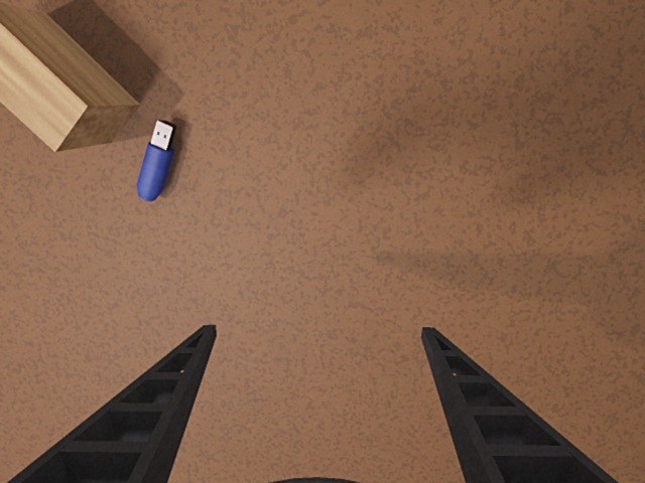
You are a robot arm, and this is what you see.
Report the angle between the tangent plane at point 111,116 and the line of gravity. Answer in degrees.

0°

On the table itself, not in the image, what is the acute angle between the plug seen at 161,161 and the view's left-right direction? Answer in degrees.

66°

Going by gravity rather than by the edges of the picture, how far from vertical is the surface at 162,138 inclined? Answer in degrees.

89°

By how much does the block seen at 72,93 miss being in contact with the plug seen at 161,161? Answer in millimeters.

15 millimetres

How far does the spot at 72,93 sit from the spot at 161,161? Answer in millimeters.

47 millimetres

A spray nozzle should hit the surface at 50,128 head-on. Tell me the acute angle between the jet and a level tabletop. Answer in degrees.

90°

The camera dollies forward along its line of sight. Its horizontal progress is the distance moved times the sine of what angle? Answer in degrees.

20°

